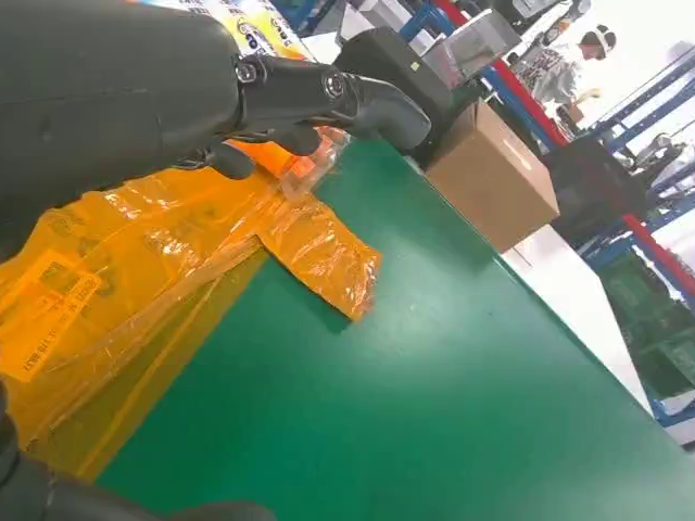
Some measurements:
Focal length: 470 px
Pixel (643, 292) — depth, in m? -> About 2.454 m.
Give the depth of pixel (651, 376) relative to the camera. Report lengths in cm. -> 251.5 cm, roughly.
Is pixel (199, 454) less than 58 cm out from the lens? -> Yes
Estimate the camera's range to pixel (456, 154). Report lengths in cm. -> Pixel (456, 154) sits about 82.3 cm away.
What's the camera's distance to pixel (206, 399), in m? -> It's about 0.295 m away.
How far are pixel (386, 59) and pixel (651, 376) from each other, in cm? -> I get 249.4 cm.
